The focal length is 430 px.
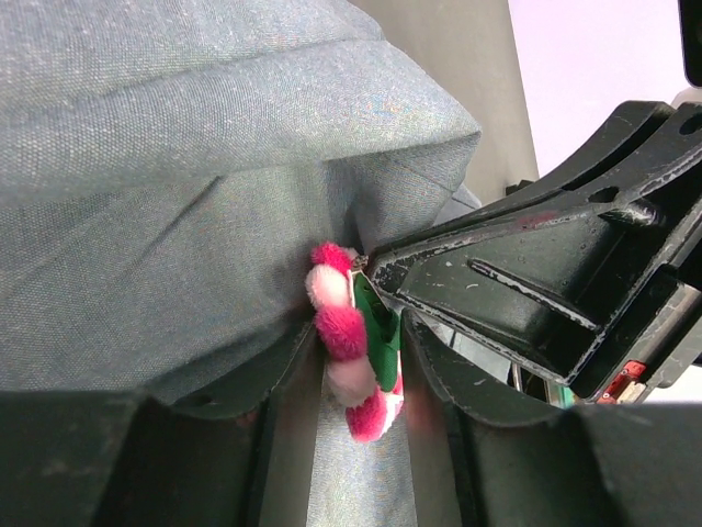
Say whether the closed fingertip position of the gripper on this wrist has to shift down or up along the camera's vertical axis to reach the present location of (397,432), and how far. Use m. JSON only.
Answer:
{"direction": "down", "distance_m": 0.055}

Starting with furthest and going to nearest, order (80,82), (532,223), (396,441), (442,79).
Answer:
(442,79)
(396,441)
(532,223)
(80,82)

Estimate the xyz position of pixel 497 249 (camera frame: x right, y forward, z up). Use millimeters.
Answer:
(47, 144, 5)

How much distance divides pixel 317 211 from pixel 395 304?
44mm

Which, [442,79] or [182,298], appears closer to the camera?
[182,298]

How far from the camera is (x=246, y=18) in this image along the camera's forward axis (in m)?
0.098

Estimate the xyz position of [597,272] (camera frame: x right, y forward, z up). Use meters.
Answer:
(0.086, 0.151, -0.003)

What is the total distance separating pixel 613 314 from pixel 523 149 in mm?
406

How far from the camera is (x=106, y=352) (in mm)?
92

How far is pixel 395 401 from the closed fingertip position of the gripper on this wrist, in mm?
31

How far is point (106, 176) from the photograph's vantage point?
6.5 cm

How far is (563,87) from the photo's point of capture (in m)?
0.552

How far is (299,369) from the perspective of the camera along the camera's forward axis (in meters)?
0.103

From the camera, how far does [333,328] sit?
12.6 cm

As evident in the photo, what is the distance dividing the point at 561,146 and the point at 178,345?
595mm

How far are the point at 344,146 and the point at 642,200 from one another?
98 millimetres

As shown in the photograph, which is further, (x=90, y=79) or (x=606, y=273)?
(x=606, y=273)

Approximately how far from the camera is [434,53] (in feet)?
0.939

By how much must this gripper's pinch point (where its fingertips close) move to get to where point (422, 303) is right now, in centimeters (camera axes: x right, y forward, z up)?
(2.2, 0.1, 0.5)

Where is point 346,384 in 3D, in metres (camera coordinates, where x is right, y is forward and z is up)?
(-0.003, 0.130, -0.037)

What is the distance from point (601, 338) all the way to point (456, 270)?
0.054 meters

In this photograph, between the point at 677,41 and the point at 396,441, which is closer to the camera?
the point at 396,441

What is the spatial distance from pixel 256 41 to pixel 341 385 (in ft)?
0.316

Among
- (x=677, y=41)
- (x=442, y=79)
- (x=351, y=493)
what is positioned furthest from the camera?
(x=677, y=41)

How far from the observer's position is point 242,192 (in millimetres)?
129

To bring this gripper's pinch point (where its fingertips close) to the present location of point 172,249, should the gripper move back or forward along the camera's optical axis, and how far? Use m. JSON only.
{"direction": "back", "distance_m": 0.042}

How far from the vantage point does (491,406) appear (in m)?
0.074
